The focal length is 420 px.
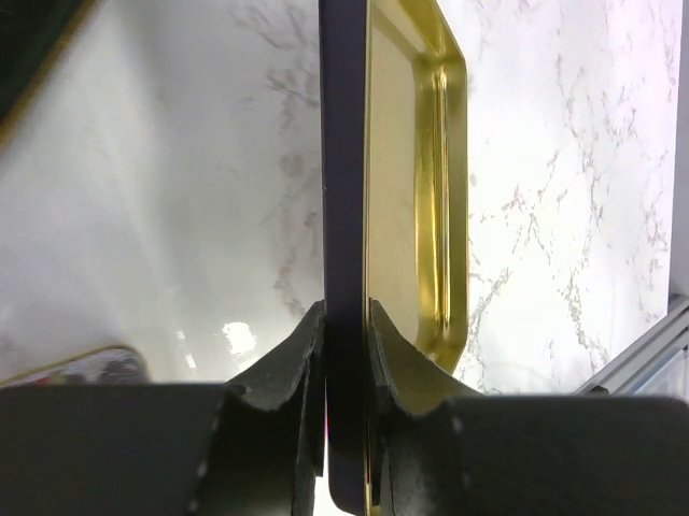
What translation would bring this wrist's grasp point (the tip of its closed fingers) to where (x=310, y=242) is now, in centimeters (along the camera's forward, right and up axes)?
(8.1, -2.0, 2.8)

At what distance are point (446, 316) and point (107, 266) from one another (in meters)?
0.197

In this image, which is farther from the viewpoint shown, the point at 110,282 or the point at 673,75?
the point at 673,75

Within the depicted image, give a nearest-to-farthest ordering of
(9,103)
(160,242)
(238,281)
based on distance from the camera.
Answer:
(9,103)
(160,242)
(238,281)

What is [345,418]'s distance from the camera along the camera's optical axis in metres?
0.117

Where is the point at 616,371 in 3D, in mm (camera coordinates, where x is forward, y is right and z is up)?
(455, 290, -122)

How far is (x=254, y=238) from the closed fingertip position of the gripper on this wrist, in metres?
0.085

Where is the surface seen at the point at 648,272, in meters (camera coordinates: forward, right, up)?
(0.457, 0.326, -0.014)

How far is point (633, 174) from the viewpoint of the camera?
1.325ft

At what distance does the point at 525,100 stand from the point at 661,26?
0.678 feet

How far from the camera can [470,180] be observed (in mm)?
287

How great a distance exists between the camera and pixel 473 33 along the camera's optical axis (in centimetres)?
26.7

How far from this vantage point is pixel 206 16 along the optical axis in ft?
0.603

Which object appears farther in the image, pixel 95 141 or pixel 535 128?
pixel 535 128

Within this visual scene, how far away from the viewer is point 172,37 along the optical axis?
0.178m

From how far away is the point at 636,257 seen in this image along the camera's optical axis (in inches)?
17.16

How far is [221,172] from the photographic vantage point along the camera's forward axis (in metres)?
0.199

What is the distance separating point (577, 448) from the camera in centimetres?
3.1

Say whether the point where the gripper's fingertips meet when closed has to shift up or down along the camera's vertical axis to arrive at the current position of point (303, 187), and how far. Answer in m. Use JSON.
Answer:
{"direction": "up", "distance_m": 0.057}

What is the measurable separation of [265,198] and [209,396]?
0.185m

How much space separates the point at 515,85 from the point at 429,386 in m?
0.282

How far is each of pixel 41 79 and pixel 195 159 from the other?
0.063m

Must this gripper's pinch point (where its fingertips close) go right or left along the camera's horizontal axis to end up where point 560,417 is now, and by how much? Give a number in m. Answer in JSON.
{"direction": "right", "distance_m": 0.018}

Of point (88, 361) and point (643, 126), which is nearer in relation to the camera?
point (88, 361)

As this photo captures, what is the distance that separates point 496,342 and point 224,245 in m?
0.230

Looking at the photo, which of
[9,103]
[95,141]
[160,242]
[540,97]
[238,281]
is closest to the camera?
[9,103]

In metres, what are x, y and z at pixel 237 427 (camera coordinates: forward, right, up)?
(0.041, -0.011, -0.016)
